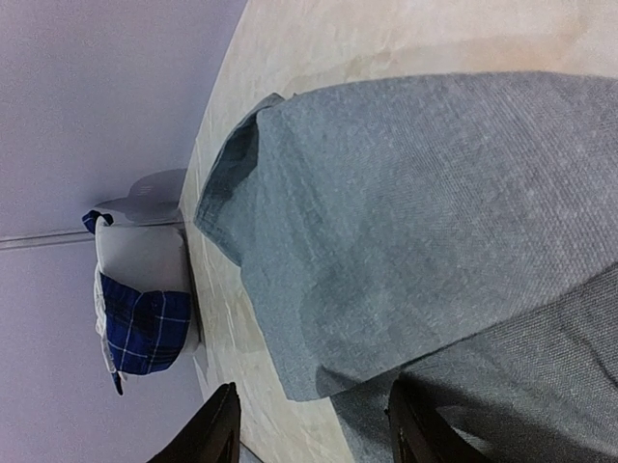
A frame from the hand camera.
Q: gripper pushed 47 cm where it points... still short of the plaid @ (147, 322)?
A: no
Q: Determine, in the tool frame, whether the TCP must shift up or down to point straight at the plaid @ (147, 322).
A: It's down.
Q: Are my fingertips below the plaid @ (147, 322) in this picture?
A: Yes.
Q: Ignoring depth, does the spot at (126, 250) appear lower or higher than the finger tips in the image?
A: The spot at (126, 250) is higher in the image.
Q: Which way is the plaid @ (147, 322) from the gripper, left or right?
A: Left, no doubt.
